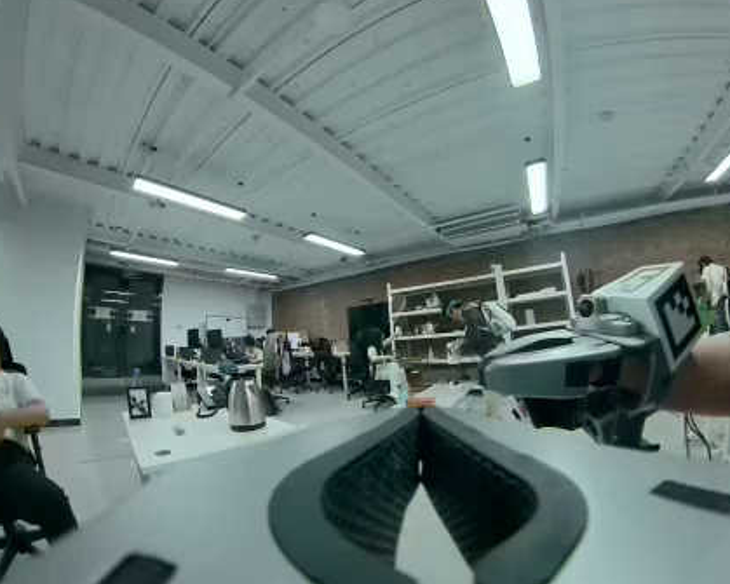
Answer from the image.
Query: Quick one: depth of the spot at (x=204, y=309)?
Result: The camera is 6.029 metres from the spot at (x=204, y=309).
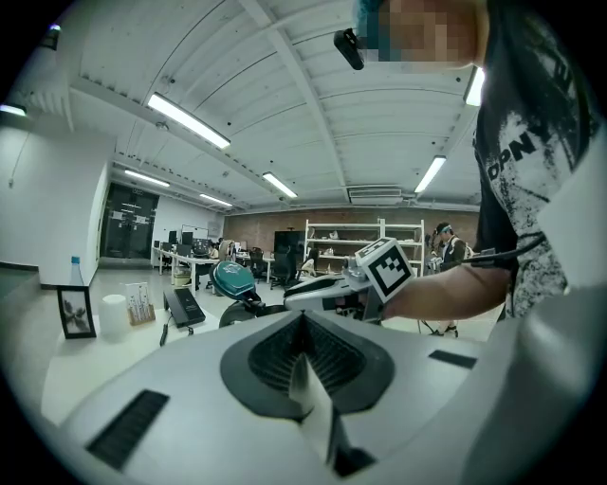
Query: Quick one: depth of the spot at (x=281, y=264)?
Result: The camera is 3.786 metres from the spot at (x=281, y=264).
